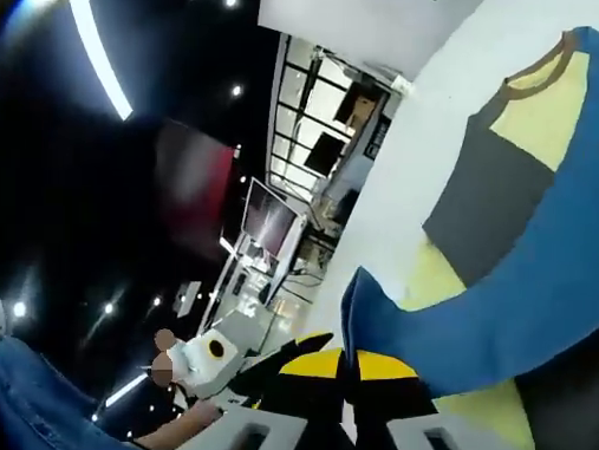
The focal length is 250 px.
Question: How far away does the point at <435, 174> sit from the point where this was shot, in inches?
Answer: About 13.3 in

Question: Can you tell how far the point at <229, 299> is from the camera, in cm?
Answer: About 567.4 cm

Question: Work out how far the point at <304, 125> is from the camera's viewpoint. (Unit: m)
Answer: About 4.893 m

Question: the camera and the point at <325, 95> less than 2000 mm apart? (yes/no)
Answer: No

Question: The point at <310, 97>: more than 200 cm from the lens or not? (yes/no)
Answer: Yes

